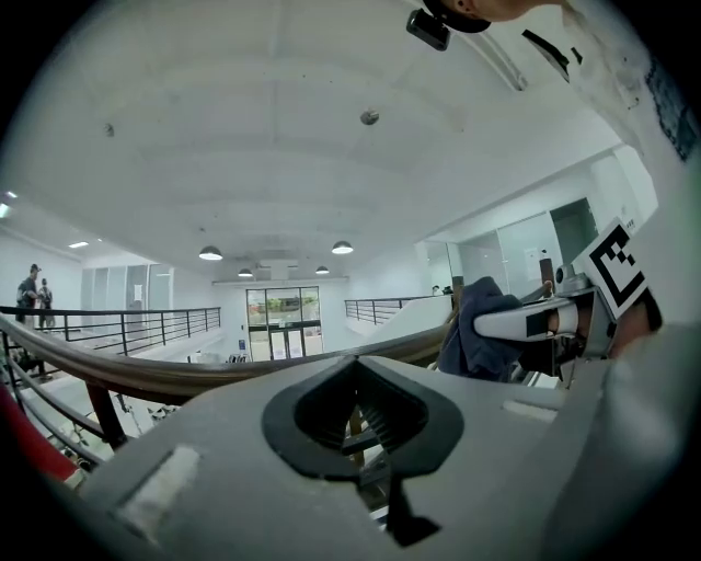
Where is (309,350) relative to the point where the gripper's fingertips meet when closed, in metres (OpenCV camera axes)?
(-2.147, 3.413, 7.352)

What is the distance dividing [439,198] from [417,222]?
666 mm

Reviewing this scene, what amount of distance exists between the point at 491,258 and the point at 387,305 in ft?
9.84

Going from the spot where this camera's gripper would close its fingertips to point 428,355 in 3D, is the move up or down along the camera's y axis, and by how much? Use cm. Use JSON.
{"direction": "down", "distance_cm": 11.1}

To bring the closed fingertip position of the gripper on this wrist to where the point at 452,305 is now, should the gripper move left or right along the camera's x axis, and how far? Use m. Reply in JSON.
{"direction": "right", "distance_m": 1.562}

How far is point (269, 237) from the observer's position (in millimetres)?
4850

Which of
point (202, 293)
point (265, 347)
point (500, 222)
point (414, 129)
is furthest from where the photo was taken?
point (265, 347)

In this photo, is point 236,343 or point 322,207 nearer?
point 322,207

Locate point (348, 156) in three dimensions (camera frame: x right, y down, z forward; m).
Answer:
(-0.094, -2.193, 2.596)

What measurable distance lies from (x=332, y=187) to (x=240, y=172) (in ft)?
6.24

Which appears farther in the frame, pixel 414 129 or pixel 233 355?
pixel 233 355

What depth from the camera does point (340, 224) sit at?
15.828 feet

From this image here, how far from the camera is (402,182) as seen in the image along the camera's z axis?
3338 millimetres

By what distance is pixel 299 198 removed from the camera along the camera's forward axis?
11.705 feet

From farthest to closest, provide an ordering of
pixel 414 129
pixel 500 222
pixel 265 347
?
pixel 265 347
pixel 500 222
pixel 414 129

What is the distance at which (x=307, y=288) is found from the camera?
7827 mm

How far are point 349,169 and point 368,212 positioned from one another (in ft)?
5.12

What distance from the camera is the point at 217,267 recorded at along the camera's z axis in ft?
18.40

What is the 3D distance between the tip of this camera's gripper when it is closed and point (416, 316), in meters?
2.24

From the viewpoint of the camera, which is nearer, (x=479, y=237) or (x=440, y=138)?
(x=440, y=138)

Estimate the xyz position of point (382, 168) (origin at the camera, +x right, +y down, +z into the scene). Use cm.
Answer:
(57.0, -218.3, 292.7)

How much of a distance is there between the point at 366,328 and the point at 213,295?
6.47 meters

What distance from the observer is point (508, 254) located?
2915mm

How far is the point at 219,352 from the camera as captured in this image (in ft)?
18.60

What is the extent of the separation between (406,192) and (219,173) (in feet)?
12.45

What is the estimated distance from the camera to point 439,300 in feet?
7.60

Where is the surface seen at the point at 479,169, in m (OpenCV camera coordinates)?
(1.755, -1.529, 1.754)
